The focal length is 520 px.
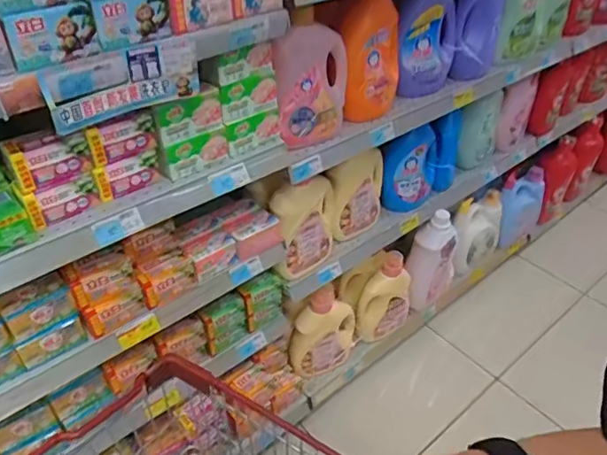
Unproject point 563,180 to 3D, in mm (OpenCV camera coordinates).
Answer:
(838, -153, 1665)

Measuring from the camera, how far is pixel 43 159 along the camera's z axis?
75.3 centimetres

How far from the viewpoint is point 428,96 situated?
1.200 meters

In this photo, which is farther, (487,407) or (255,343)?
(487,407)

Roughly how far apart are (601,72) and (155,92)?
1.247 metres

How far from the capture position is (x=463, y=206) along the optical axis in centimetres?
153.1

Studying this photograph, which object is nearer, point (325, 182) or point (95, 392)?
point (95, 392)

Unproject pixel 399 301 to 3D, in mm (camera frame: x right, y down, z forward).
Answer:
(272, 210, 1465)

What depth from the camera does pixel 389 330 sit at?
1516 millimetres

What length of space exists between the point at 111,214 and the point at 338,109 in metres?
0.517

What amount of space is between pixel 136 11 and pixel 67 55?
110 mm

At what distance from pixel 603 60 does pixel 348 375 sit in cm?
110.3

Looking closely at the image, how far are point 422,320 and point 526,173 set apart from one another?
566 millimetres

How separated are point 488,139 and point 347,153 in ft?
1.581

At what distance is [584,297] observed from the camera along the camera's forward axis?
170.4 cm

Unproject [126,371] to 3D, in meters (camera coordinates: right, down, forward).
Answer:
(-0.356, 0.289, 1.035)

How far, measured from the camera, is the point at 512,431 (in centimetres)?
147.4

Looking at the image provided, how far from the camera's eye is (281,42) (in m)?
0.897

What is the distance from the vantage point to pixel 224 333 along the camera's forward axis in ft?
3.876

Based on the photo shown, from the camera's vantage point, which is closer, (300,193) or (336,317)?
(300,193)

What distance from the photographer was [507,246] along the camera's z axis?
172.7 cm

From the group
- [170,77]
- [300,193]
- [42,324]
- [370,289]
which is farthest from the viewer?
[370,289]

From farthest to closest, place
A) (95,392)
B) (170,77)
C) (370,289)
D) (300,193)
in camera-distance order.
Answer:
(370,289)
(300,193)
(95,392)
(170,77)
